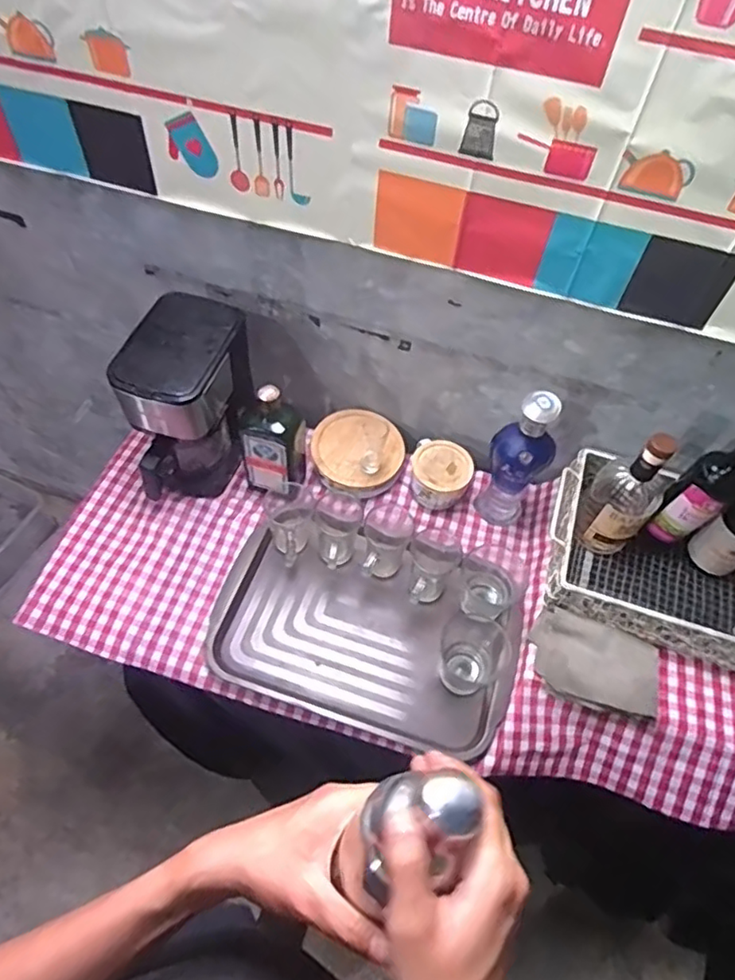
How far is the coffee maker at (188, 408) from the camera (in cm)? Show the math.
Edges: (179, 292), (179, 494)
Actual span ≈ 30.6 cm
Span in the image = 494 - 292 = 202 px
Focal length ≈ 610 px
Depth = focal length × actual span / span in the image = 610 × 30.6 / 202 = 92.4 cm
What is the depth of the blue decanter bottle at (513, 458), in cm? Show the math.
Edges: (557, 395), (481, 516)
Actual span ≈ 21.3 cm
Span in the image = √((557 - 481)² + (516 - 395)²) = 143 px
Depth = focal length × actual span / span in the image = 610 × 21.3 / 143 = 90.9 cm
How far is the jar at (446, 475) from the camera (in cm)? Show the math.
Edges: (440, 439), (440, 511)
Actual span ≈ 11.7 cm
Span in the image = 511 - 439 = 72 px
Depth = focal length × actual span / span in the image = 610 × 11.7 / 72 = 99.1 cm
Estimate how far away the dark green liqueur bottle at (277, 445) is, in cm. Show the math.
Edges: (272, 384), (272, 491)
Actual span ≈ 16.1 cm
Span in the image = 491 - 384 = 107 px
Depth = focal length × actual span / span in the image = 610 × 16.1 / 107 = 91.8 cm
